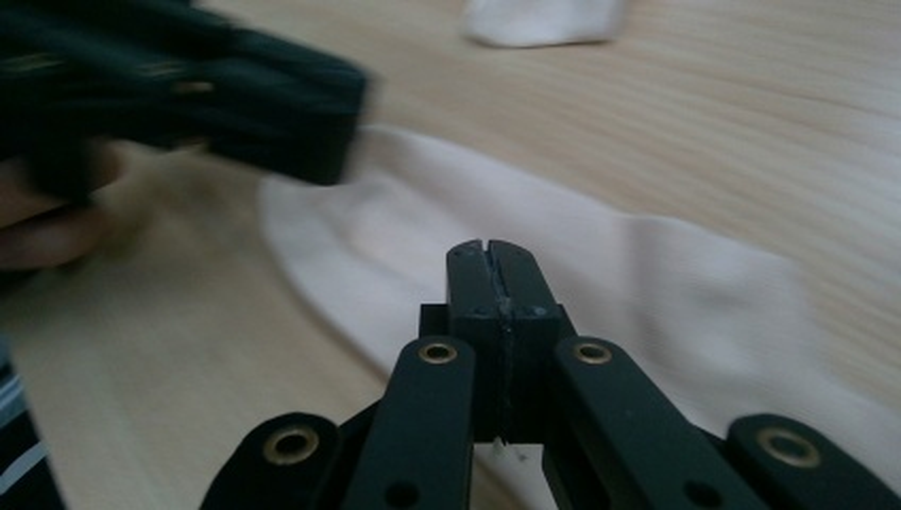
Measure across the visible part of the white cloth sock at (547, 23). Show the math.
True span ~ 7.5 cm
Endpoints: (464, 23), (621, 23)
Apparent span = 621 - 464 = 157 px
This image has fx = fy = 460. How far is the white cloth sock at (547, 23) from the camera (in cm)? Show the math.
Depth = focal length * true span / apparent span = 460 * 7.5 / 157 = 22.0 cm
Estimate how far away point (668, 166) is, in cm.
16.1
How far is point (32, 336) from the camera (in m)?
0.177
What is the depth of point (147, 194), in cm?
21.0
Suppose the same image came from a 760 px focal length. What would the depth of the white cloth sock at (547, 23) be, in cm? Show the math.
Depth = focal length * true span / apparent span = 760 * 7.5 / 157 = 36.3 cm
